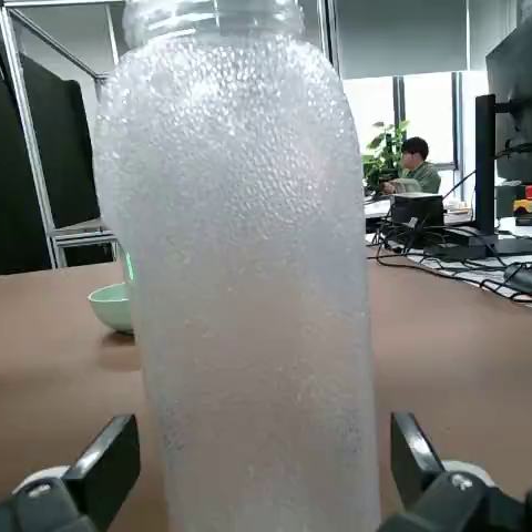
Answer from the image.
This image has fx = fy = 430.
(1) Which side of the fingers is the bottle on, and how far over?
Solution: 0.4 centimetres to the left
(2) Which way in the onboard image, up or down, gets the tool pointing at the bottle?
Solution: up
